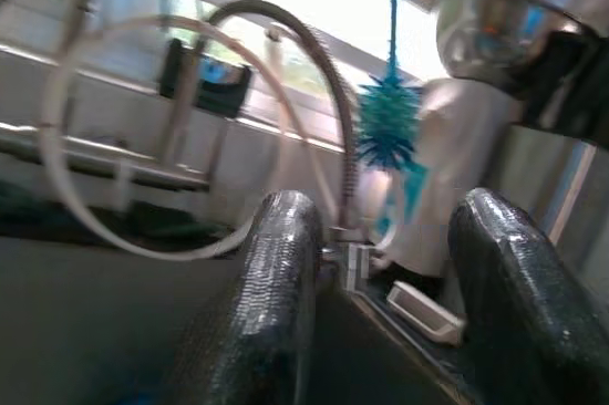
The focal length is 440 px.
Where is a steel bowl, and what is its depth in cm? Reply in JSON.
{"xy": [489, 26], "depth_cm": 47.9}
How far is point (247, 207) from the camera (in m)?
0.50
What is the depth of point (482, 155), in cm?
49.6
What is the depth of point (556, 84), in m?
0.46
